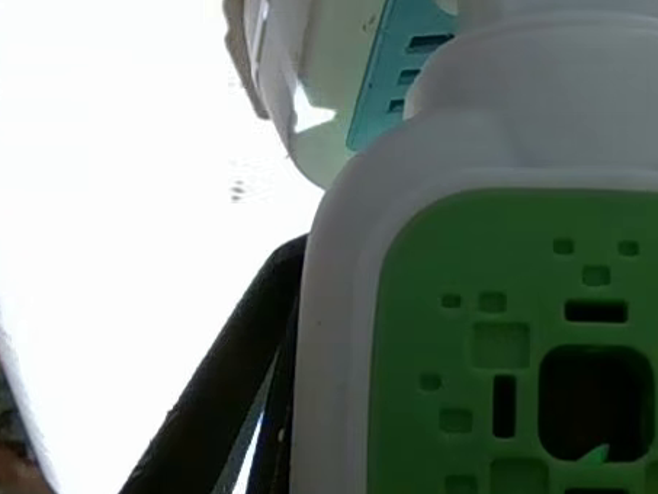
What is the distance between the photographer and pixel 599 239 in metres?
0.077

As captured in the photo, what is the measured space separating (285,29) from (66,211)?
7.0 cm

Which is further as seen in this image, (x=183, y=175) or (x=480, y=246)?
(x=183, y=175)

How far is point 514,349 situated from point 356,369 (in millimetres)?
13

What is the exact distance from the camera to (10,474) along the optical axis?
6.563 ft

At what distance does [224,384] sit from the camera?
9.3 cm

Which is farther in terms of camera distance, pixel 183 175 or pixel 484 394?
pixel 183 175

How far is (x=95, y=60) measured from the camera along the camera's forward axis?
0.524 ft

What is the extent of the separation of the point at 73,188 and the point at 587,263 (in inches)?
5.24

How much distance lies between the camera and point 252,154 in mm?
189

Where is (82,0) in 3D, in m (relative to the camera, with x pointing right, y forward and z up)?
(-0.036, 0.148, 0.036)

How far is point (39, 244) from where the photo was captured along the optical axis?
0.672 ft

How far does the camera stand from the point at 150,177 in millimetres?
190

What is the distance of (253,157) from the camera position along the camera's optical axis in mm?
190

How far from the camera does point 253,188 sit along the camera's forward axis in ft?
0.653

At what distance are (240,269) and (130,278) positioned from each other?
25 millimetres

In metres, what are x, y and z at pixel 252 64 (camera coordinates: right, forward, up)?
(-0.012, 0.162, 0.030)

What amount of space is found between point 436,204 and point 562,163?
0.039ft

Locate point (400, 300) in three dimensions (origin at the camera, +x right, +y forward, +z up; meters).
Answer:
(0.006, 0.078, -0.004)
